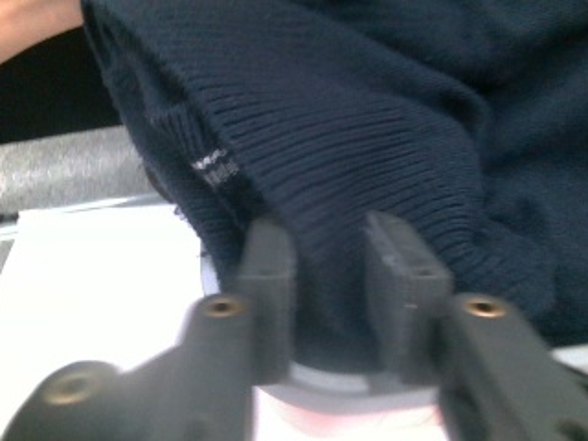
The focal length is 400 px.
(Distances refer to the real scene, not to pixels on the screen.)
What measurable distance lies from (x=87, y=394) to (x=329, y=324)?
0.164ft

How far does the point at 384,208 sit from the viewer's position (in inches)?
4.13

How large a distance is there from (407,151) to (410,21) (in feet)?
0.297

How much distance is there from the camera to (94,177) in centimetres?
125.2

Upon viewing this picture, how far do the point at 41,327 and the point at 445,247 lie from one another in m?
0.187

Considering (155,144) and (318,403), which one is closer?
(318,403)

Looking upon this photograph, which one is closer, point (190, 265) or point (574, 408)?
point (574, 408)

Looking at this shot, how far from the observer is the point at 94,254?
0.711 feet

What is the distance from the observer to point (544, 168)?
7.84 inches

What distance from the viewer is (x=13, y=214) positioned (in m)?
1.137

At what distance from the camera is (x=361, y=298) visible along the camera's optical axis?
0.303ft

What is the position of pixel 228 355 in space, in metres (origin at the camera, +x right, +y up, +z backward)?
(-0.010, -0.020, -0.059)

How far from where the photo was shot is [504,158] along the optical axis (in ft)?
0.645

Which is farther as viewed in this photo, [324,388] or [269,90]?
[269,90]

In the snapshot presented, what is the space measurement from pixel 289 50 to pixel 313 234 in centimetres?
7.1

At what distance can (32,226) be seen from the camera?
0.227 metres

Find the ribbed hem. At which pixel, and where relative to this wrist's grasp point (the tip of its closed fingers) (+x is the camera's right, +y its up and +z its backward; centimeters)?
(416, 90), offset (4.2, 6.0, -5.2)

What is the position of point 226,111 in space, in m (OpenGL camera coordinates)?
(-0.016, 0.027, -0.097)
